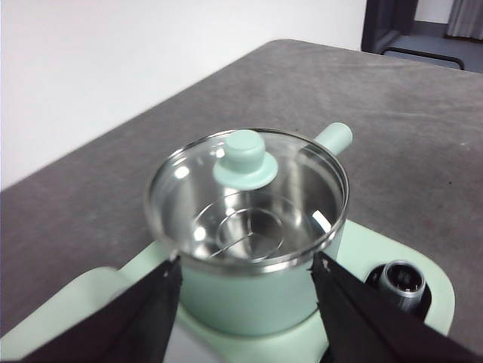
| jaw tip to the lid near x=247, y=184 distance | 0.126 meters |
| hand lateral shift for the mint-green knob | 0.001 meters left |
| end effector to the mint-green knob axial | 0.128 meters |
